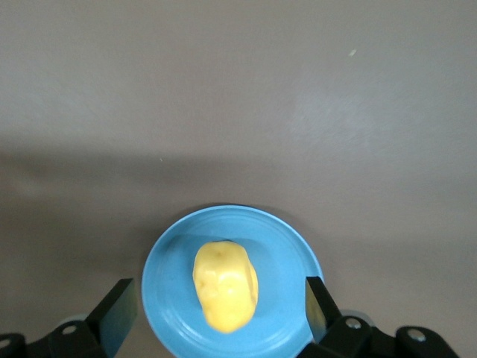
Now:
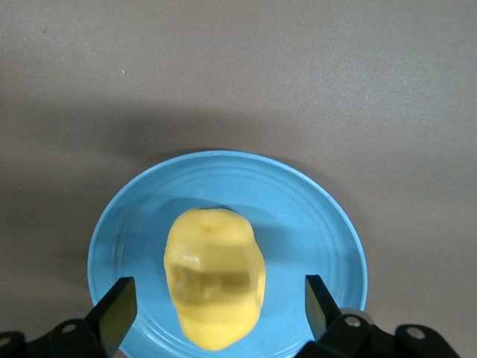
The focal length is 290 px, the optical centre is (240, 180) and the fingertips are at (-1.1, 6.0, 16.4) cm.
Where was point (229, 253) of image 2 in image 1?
[233, 269]
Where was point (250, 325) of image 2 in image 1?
[249, 315]
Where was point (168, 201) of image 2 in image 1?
[193, 238]
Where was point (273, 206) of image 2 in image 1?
[260, 237]
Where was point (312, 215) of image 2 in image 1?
[286, 243]
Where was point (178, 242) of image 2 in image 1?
[201, 263]
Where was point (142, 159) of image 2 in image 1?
[175, 213]
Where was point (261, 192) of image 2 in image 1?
[251, 229]
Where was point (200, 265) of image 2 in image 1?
[215, 276]
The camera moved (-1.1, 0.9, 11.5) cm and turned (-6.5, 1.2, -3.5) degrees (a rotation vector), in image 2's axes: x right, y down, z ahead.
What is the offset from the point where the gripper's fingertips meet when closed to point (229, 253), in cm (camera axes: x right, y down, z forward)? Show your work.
Match in image 1: (233, 269)
Lens distortion: small
With the camera's turn undone = (233, 269) rotated by (6.5, -1.2, 3.5) degrees = (223, 233)
Disparity in y = 233 - 253 = -20 px
Pixels from centre = 233 - 180 = 53 px
Depth = (focal length * move down - pixels from centre * move ahead) / disparity = (290 * 0.9 - 53 * 11.5) / (-20) = (261 - 609.5) / (-20) = -348.5 / (-20) = 17.4 cm
Right of the camera = (x - centre x) * depth / focal length = (229 - 240) * 17.4 / 290 = -0.7 cm
Down from the camera = (y - centre y) * depth / focal length = (253 - 180) * 17.4 / 290 = 4.4 cm
From the fingertips = (right, down, depth) - fingertips = (-0.7, 4.4, 17.4) - (-1.1, 6.0, 16.4) = (0.4, -1.6, 1.0) cm
Is that point where the fingertips would close? maybe
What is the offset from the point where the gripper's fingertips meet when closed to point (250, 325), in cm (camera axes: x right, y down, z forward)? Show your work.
Match in image 1: (249, 315)
Lens distortion: small
With the camera's turn undone = (249, 315) rotated by (6.5, -1.2, 3.5) degrees = (236, 277)
Disparity in y = 277 - 325 = -48 px
Pixels from centre = 277 - 180 = 97 px
Depth = (focal length * move down - pixels from centre * move ahead) / disparity = (290 * 0.9 - 97 * 11.5) / (-48) = (261 - 1115.5) / (-48) = -854.5 / (-48) = 17.8 cm
Right of the camera: about 0.6 cm
Down from the camera: about 9.0 cm
From the fingertips = (right, down, depth) - fingertips = (0.6, 9.0, 17.8) - (-1.1, 6.0, 16.4) = (1.7, 3.0, 1.4) cm
Is that point where the fingertips would close? no
